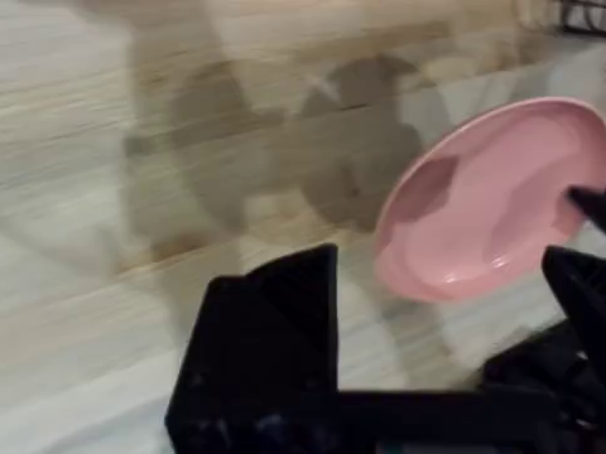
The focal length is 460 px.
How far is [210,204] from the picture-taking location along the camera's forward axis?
42.1cm

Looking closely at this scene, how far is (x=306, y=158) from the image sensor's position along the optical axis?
441 mm

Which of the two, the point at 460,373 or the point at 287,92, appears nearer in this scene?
the point at 287,92

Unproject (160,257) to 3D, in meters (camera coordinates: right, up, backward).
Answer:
(-0.125, -0.028, -0.419)

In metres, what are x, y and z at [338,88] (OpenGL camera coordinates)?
(0.035, 0.130, -0.433)

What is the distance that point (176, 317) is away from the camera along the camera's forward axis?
441 mm

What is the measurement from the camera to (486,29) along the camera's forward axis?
47.5 centimetres

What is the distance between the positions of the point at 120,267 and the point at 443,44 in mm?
377

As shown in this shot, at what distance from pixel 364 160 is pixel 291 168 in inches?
3.12

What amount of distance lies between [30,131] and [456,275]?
1.115ft

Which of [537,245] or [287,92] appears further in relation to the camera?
[287,92]

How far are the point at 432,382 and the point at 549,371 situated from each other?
0.154 meters

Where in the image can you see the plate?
[493, 203]

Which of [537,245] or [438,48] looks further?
[438,48]

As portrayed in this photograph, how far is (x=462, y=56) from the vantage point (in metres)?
0.474

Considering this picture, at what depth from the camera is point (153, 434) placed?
0.467m

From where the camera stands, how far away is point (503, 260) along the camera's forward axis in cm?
35.9

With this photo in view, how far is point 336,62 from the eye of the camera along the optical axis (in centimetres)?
42.5
